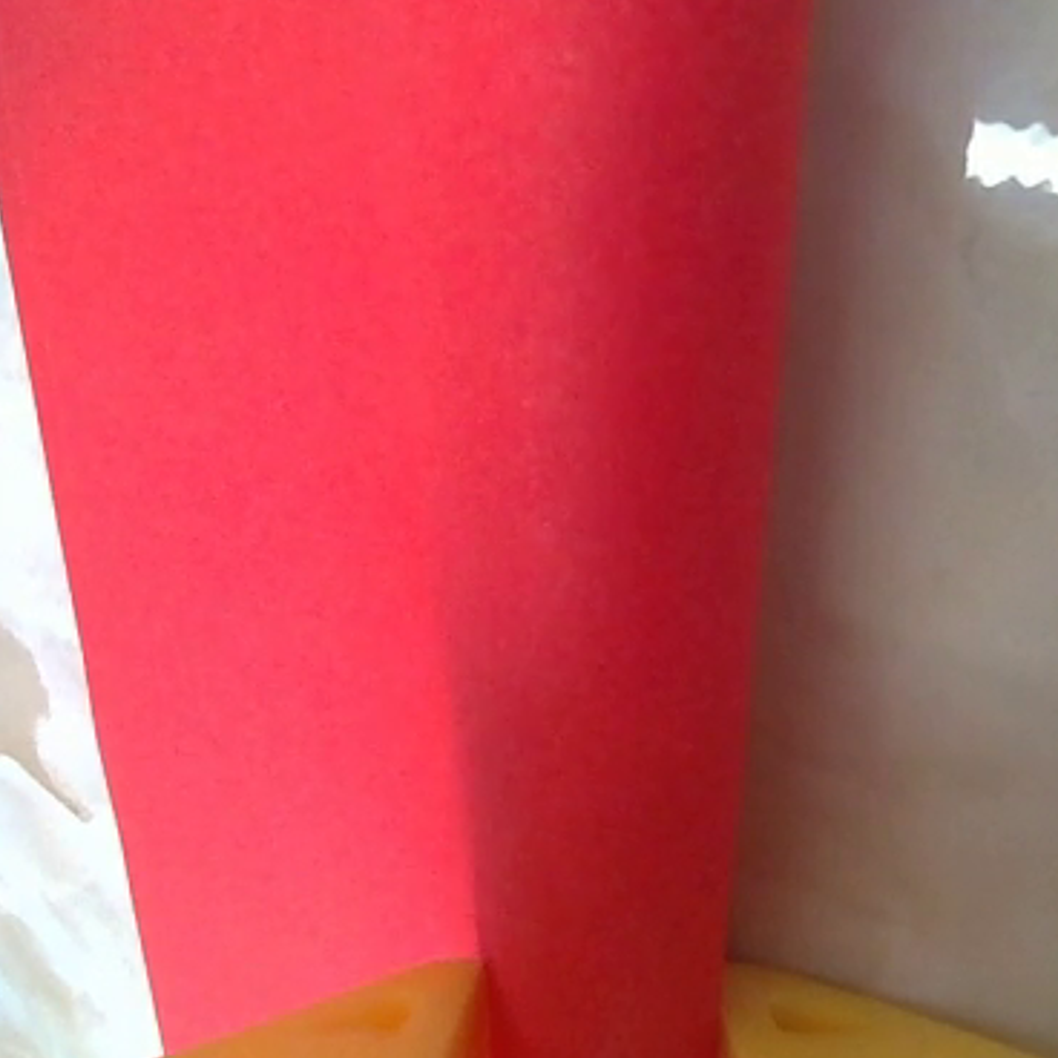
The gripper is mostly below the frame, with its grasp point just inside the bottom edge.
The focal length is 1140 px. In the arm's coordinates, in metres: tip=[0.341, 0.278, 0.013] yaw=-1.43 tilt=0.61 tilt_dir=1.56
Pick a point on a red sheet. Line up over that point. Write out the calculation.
Red sheet: at (395, 182)
Spot straight below the gripper: (598, 1011)
Gap right in the picture ~ -0.017 m
Gap up in the picture ~ 0.065 m
Picture right, in the arm's axes = (cos(yaw), sin(yaw)) = (cos(-1.43), sin(-1.43)) = (0.140, -0.990)
Picture up, in the arm's axes = (-sin(yaw), cos(yaw)) = (0.990, 0.140)
Move = gap right * picture right + gap up * picture up = -0.017 * (0.140, -0.990) + 0.065 * (0.990, 0.140) = (0.062, 0.026) m
New position = tip + move = (0.341, 0.278) + (0.062, 0.026) = (0.403, 0.304) m
Distance to move = sqrt(0.062**2 + 0.026**2) = 0.067 m
Lined up to begin with (within 0.02 m)? 0.067 >= 0.02, so no
